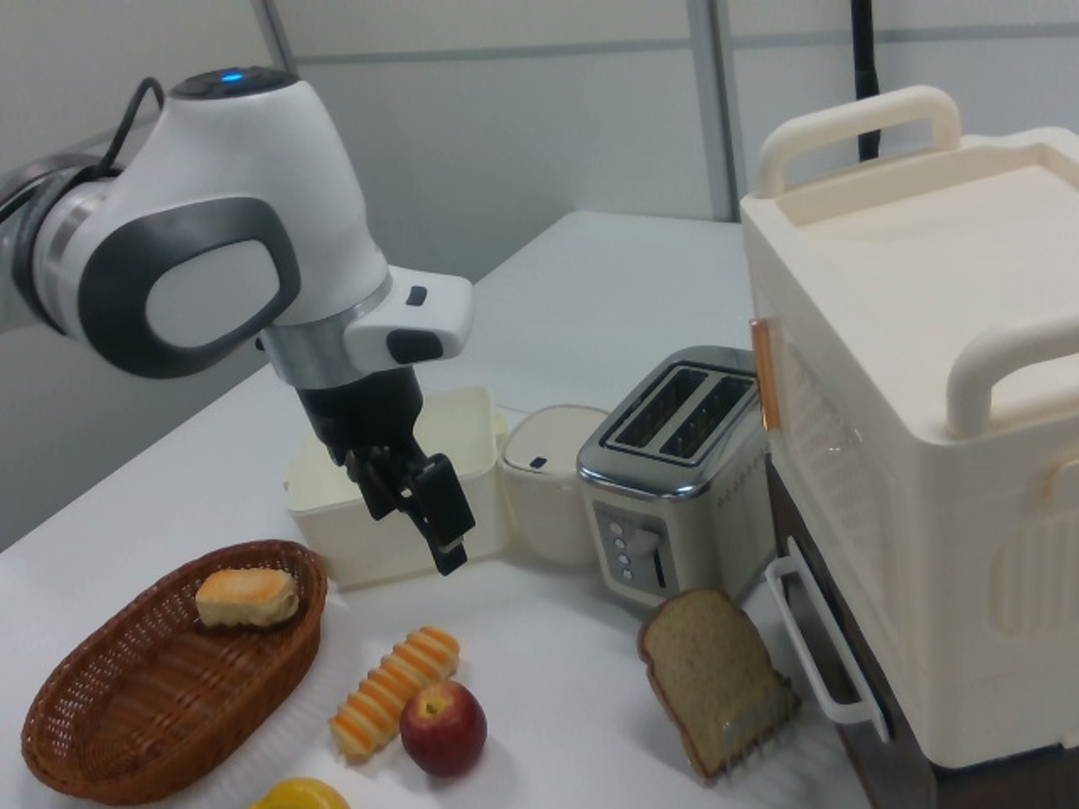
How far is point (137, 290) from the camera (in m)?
0.50
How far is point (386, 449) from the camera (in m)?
0.66
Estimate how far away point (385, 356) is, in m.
0.60
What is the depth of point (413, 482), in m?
0.64
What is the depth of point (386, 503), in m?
0.77
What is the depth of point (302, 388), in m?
0.64
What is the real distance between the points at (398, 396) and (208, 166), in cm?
18.9
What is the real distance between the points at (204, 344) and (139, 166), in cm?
9.7
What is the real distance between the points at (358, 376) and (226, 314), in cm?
11.6
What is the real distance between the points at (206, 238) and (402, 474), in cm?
21.3
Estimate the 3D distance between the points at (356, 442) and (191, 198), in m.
0.19
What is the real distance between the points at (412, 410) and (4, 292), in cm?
24.3
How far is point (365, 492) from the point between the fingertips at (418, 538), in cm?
5.3
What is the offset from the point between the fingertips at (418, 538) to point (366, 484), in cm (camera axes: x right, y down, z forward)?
-3.9, -3.9, 0.8
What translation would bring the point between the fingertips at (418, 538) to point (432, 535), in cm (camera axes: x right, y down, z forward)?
1.7, -1.1, -7.0
